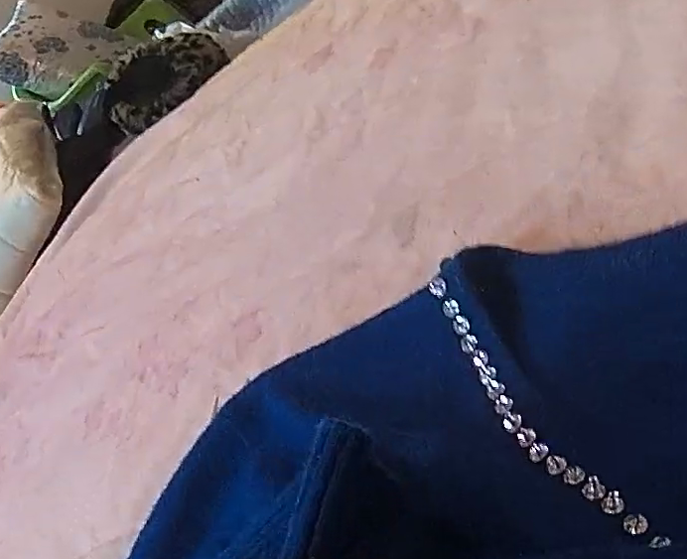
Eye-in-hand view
**Estimate the camera's range to the spot at x=600, y=118.
[A] 41.1 centimetres
[B] 15.1 centimetres
[C] 24.9 centimetres**
C

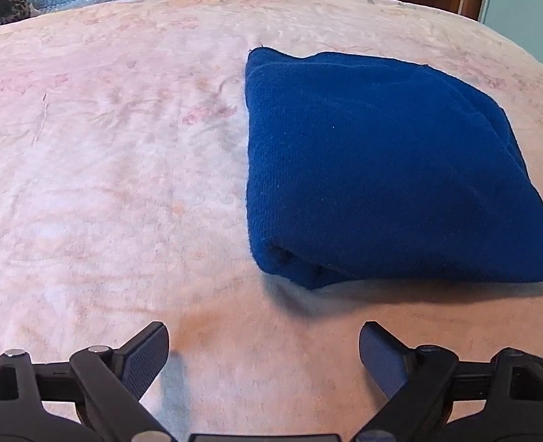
**Estimate the camera's range to the spot at x=173, y=75.
[A] 34.9 centimetres
[B] 72.2 centimetres
[C] 149.1 centimetres
[D] 16.9 centimetres**
A

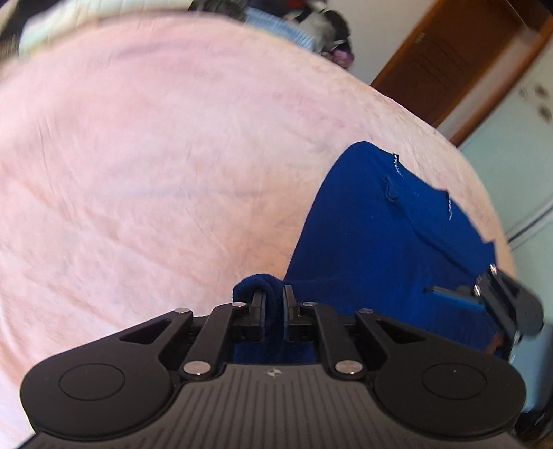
**Estimate the camera's range to the spot at x=407, y=223.
[A] 33.0 centimetres
[B] 87.4 centimetres
[C] 53.7 centimetres
[D] 20.3 centimetres**
A

